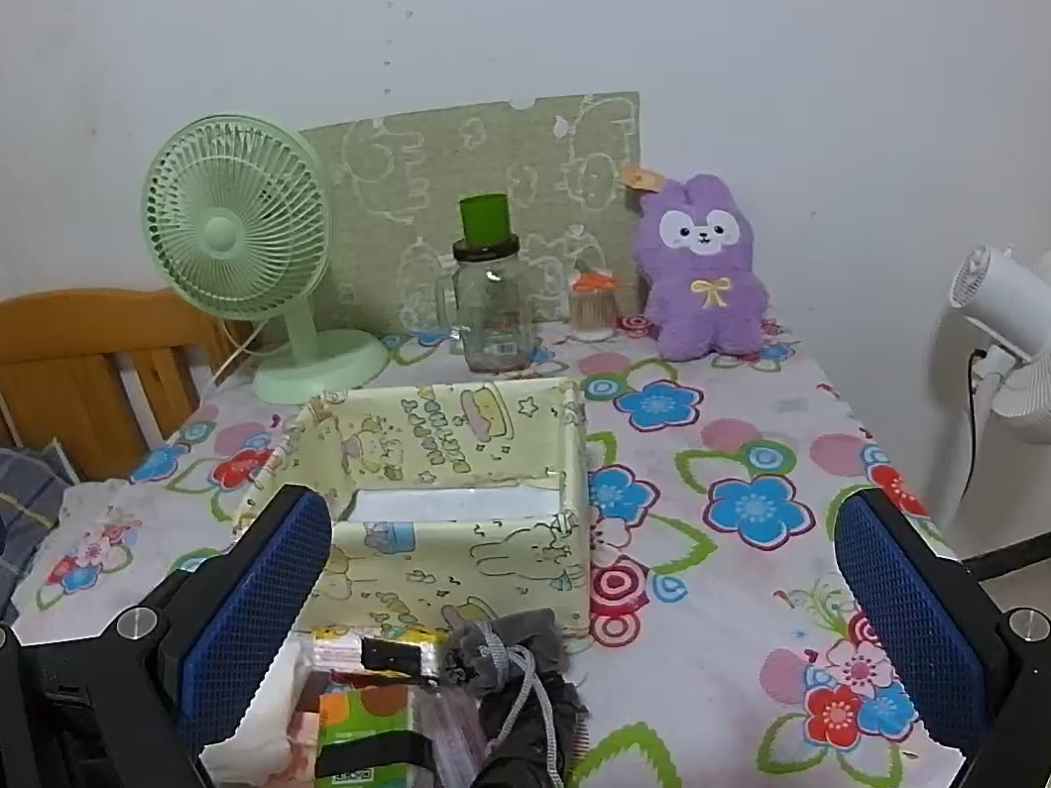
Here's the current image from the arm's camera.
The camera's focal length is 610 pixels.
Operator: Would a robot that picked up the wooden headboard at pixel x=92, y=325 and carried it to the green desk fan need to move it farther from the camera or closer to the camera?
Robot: Closer
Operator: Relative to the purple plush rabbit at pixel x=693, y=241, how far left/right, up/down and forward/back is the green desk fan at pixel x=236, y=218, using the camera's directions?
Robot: 44.8 centimetres to the left; 0.9 centimetres up; 15.8 centimetres back
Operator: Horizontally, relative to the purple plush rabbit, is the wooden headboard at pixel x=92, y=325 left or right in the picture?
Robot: Left
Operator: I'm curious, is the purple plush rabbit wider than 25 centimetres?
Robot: No
